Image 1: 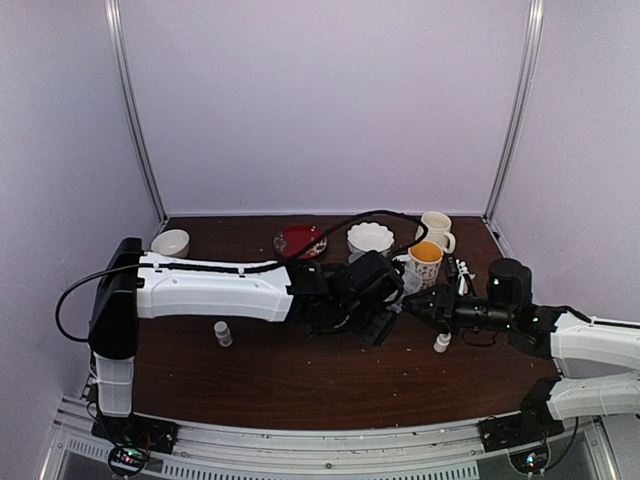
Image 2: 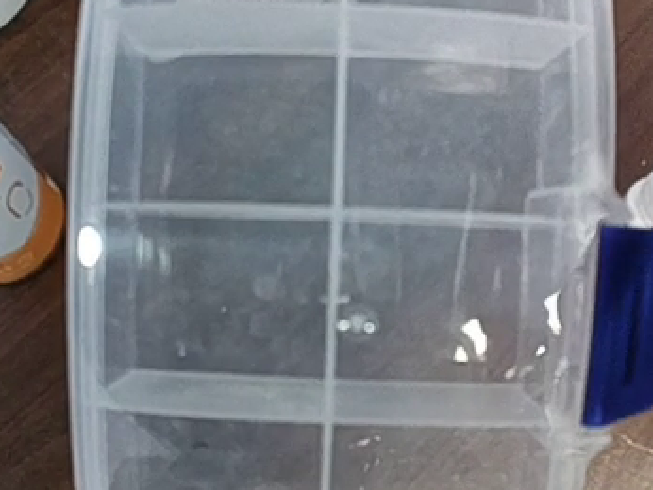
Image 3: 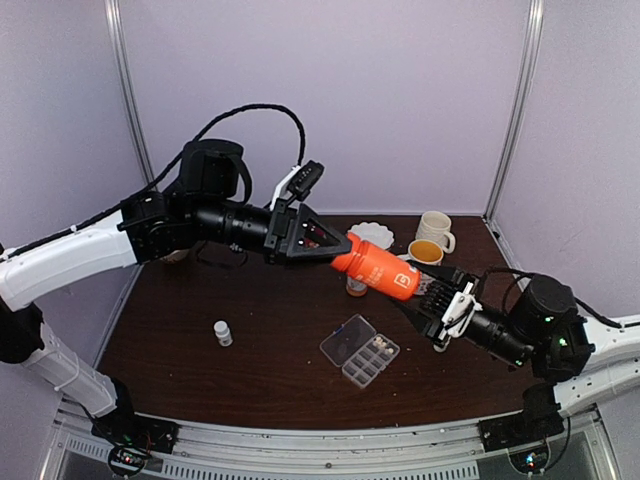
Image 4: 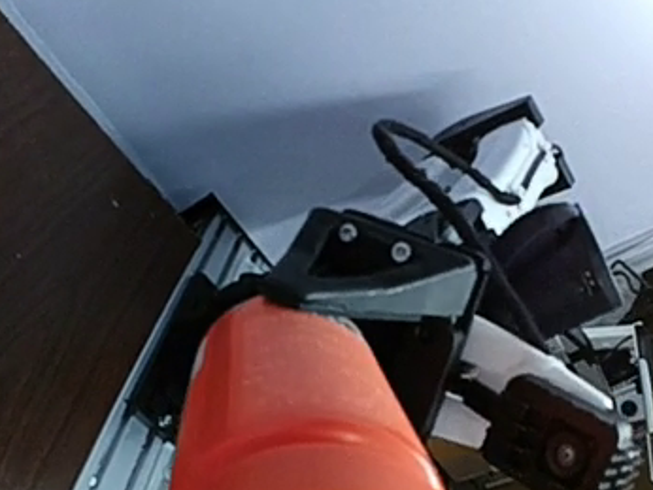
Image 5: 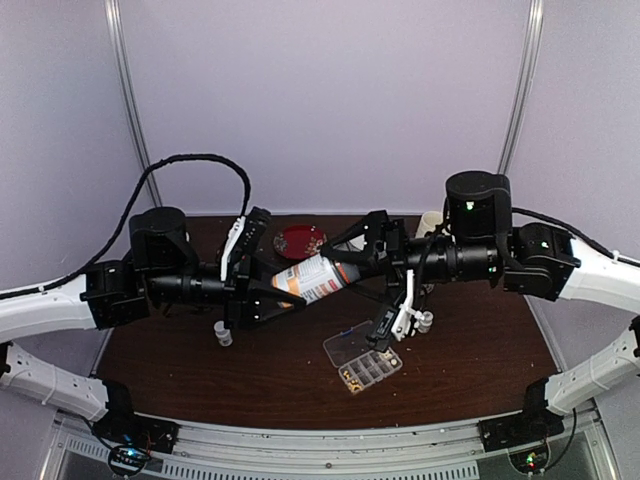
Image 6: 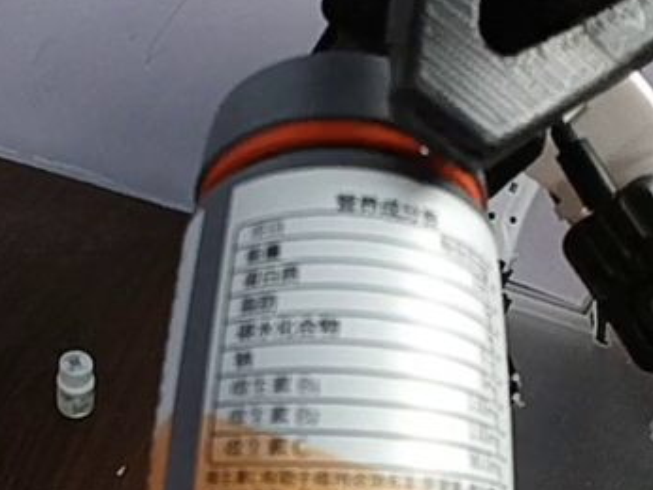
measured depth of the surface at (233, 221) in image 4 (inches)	30
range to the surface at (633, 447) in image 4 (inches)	7
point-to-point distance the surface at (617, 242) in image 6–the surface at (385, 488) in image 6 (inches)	5
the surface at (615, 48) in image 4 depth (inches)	23
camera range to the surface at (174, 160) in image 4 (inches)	29
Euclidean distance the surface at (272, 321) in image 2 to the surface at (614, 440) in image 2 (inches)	7
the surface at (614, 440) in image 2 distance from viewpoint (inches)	8
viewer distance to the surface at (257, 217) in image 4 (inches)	30
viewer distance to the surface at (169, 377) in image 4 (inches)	22
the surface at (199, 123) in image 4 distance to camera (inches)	28
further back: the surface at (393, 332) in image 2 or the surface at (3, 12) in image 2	surface at (3, 12) in image 2
